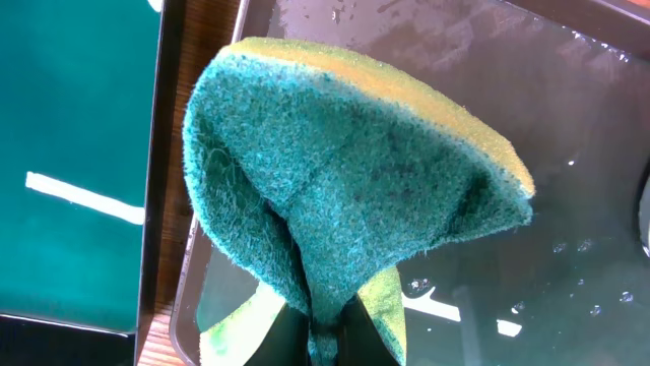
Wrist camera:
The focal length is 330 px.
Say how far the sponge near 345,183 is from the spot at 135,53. around 153 millimetres
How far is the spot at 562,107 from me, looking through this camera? around 182 millimetres
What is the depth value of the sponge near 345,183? around 68 millimetres
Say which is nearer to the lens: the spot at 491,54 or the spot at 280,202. the spot at 280,202
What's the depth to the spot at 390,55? around 170 millimetres
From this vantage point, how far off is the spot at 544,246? around 216 millimetres
